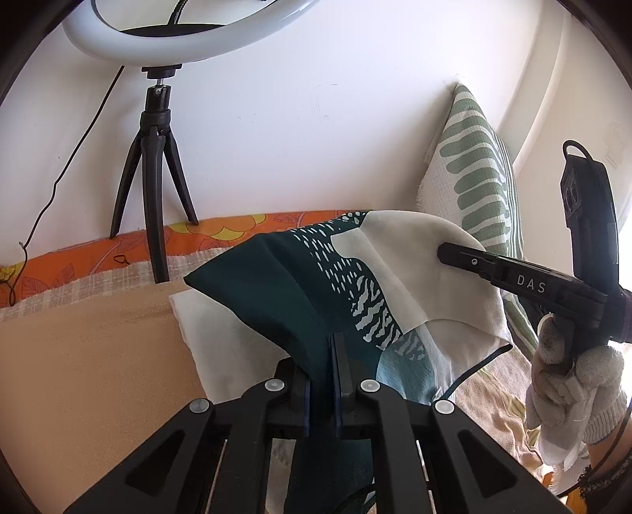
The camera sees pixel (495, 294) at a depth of 171 millimeters.
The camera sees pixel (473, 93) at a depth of 436 millimeters.
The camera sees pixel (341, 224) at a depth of 194 millimeters.
